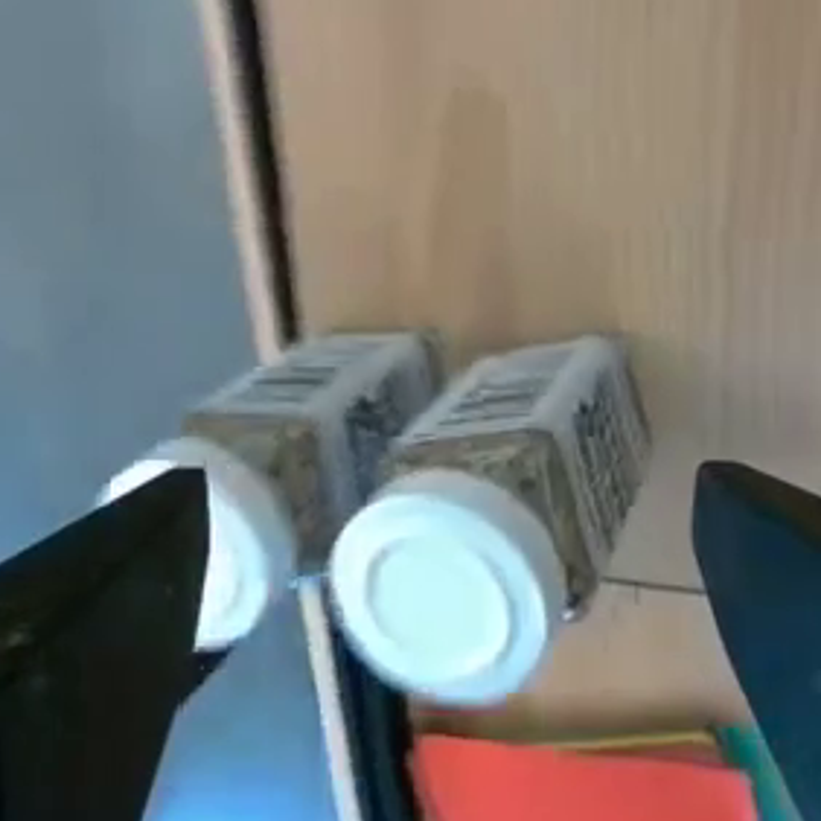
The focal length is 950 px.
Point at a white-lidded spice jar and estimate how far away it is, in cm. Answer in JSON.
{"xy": [473, 548], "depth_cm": 16.8}
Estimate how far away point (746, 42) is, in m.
0.221
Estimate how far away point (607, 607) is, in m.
0.334
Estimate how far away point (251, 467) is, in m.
0.202
